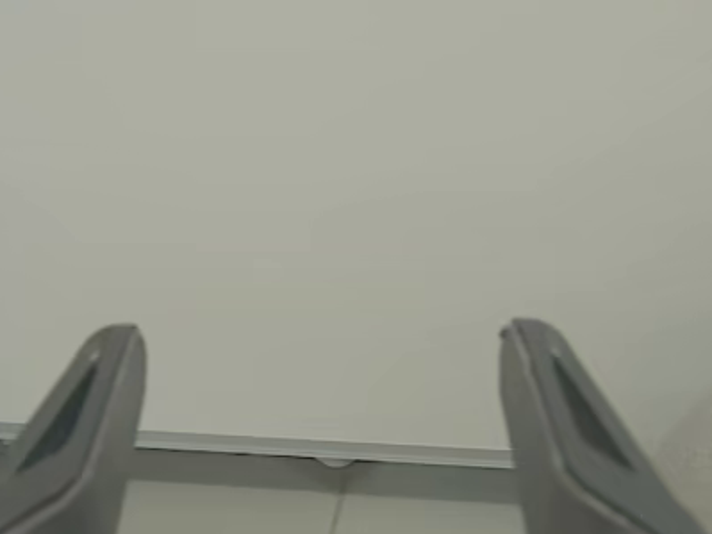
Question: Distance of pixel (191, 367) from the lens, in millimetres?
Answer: 821 mm.

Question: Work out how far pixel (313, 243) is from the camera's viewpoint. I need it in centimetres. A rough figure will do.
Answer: 75 cm.

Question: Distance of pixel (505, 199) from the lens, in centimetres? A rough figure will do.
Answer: 72 cm.

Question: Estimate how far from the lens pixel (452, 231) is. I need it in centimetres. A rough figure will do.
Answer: 73 cm.

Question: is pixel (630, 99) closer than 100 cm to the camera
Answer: Yes.

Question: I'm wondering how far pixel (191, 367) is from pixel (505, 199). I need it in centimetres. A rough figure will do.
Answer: 33 cm.

